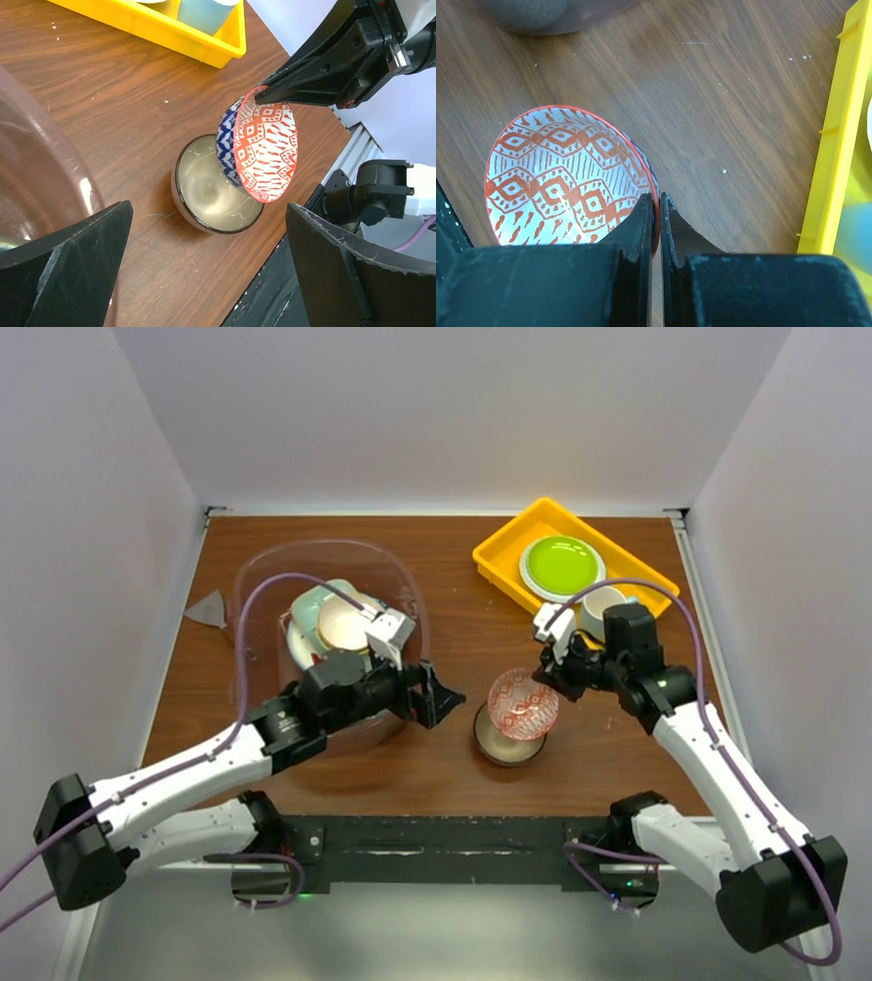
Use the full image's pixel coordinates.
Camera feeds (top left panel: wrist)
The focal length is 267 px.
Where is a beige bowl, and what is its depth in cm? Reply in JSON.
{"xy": [204, 187], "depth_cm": 39.0}
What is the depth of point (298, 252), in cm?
12.7
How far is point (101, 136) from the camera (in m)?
0.345
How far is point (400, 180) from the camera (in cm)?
37.8
